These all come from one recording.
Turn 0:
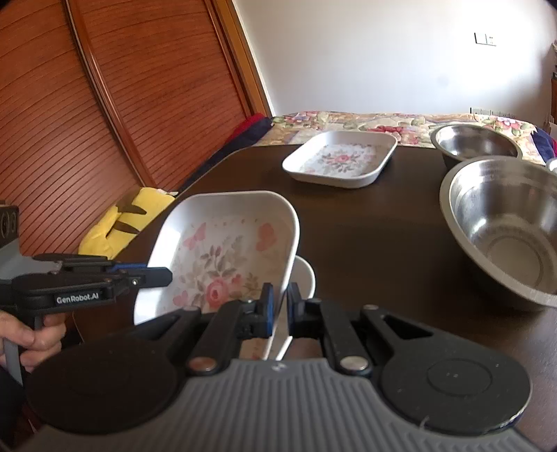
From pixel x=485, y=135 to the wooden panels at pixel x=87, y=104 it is one hundred four centimetres.
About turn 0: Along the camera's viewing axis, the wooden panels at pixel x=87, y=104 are sixty-one centimetres out.
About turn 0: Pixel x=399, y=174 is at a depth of thirty centimetres.
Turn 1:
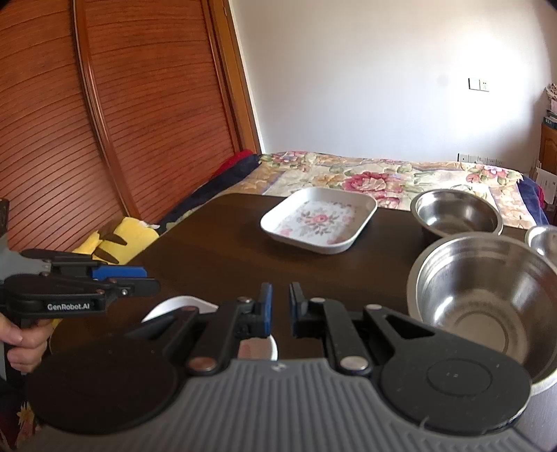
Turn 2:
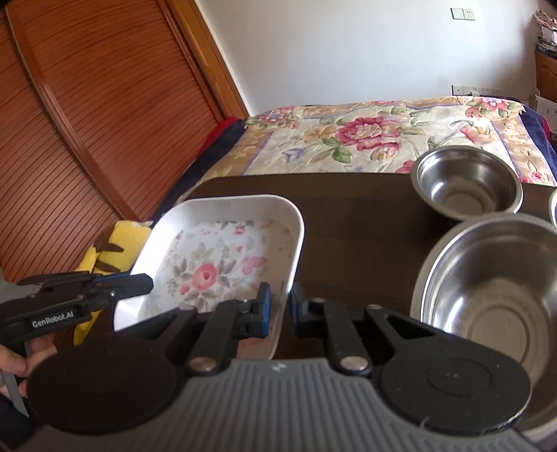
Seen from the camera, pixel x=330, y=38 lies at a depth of one hundred forty-three centimetres.
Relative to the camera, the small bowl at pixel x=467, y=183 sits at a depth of twenty-five centimetres.
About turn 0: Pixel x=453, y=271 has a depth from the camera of eighteen centimetres.
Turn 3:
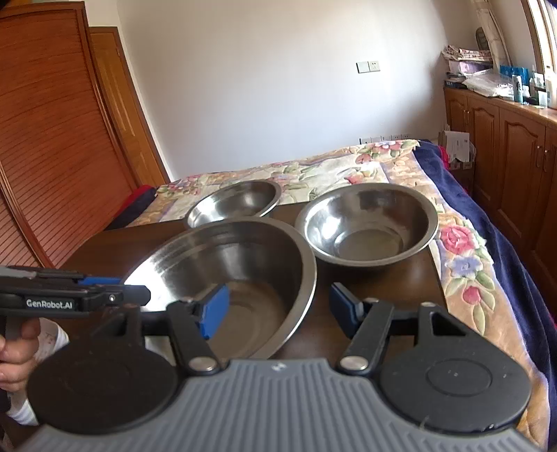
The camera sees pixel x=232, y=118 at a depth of one hundred ninety-one centimetres.
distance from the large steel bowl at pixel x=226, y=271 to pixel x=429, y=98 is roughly two hundred one centimetres
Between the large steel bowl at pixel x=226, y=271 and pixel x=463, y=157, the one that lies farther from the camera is pixel x=463, y=157.
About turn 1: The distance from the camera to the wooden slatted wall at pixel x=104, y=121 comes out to sixty-seven centimetres.
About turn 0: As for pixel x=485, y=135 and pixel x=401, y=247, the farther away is pixel x=485, y=135.
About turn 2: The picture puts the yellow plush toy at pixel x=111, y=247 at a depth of sixty centimetres.
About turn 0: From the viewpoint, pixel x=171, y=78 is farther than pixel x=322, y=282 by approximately sixty-three centimetres.
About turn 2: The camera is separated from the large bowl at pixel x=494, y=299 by sixteen centimetres.
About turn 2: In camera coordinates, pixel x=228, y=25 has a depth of one hundred fifty-five centimetres.
